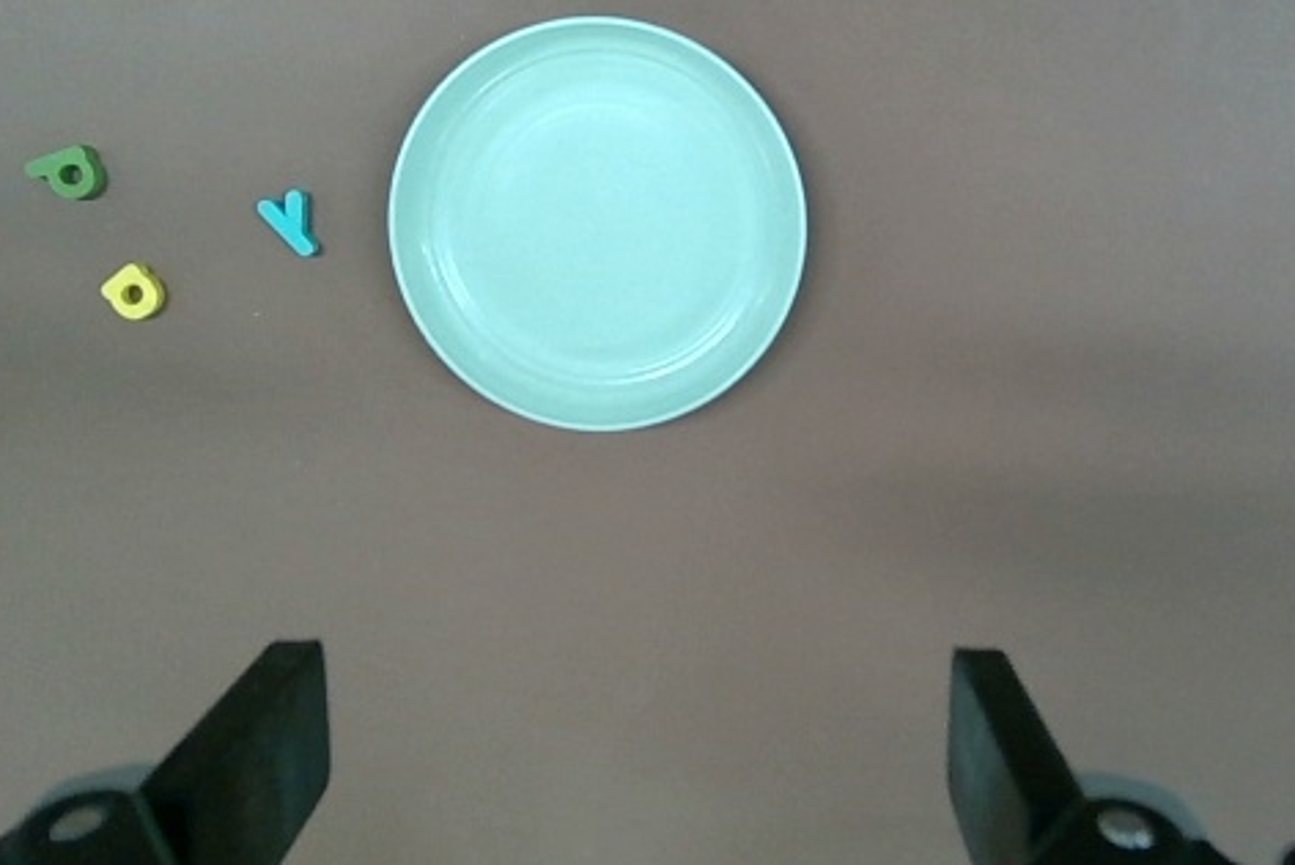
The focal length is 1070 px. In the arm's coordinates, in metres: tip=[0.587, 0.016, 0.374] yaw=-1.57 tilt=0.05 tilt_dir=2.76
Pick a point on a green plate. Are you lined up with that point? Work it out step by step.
Green plate: at (596, 223)
Where the gripper would land: (702, 284)
Gap right in the picture ≈ -0.052 m
Gap up in the picture ≈ 0.031 m
Picture right, in the arm's axes = (cos(yaw), sin(yaw)) = (cos(-1.57), sin(-1.57)) = (0.001, -1.000)
Picture up, in the arm's axes = (-sin(yaw), cos(yaw)) = (1.000, 0.001)
Move = gap right × picture right + gap up × picture up = -0.052 × (0.001, -1.000) + 0.031 × (1.000, 0.001) = (0.031, 0.052) m
New position = tip + move = (0.587, 0.016) + (0.031, 0.052) = (0.618, 0.068) m
Distance to move = √(0.031² + 0.052²) = 0.061 m
Lined up (within 0.02 m)? 0.061 ≥ 0.02, so no
